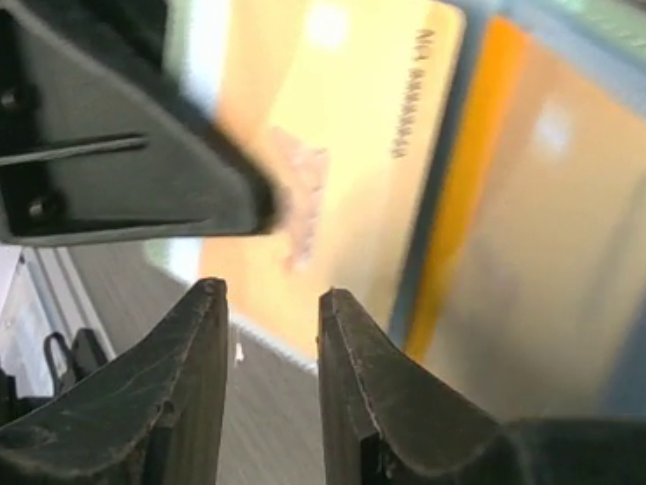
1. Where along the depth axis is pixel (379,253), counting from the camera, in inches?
6.0 in
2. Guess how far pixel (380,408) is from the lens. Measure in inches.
3.3 in
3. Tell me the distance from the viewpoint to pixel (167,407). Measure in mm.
85 mm
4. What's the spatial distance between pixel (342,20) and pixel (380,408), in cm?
8.2 cm
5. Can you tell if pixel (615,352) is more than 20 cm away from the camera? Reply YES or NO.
NO
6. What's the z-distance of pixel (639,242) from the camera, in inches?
4.5 in
